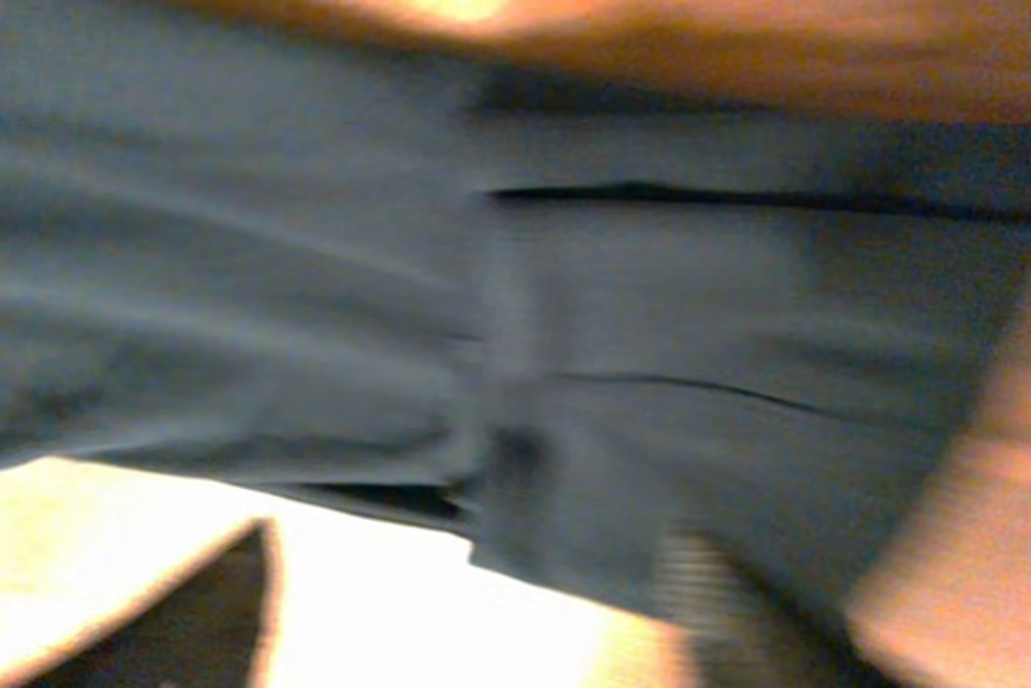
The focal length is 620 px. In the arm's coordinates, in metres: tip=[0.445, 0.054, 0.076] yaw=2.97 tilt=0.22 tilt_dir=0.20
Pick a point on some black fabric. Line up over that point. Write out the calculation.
Black fabric: at (273, 264)
Where the gripper would land: (540, 325)
Gap right in the picture ≈ -0.080 m
Gap up in the picture ≈ 0.009 m
Picture right, in the arm's axes = (cos(yaw), sin(yaw)) = (cos(2.97), sin(2.97)) = (-0.985, 0.171)
Picture up, in the arm's axes = (-sin(yaw), cos(yaw)) = (-0.171, -0.985)
Move = gap right × picture right + gap up × picture up = -0.080 × (-0.985, 0.171) + 0.009 × (-0.171, -0.985) = (0.077, -0.023) m
Target = tip + move = (0.445, 0.054) + (0.077, -0.023) = (0.522, 0.031) m
Length of the move = √(0.077² + (-0.023)²) = 0.080 m
Lined up to begin with (within 0.02 m)? 0.080 ≥ 0.02, so no
